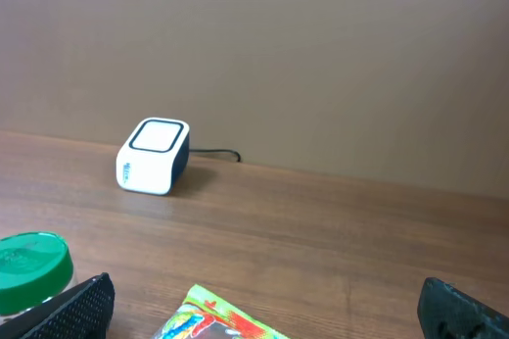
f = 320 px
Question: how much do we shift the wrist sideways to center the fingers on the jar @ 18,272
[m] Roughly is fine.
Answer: left by 0.18

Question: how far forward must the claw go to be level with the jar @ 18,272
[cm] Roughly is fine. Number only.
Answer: 10

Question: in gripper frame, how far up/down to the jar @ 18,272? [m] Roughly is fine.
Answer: down by 0.08

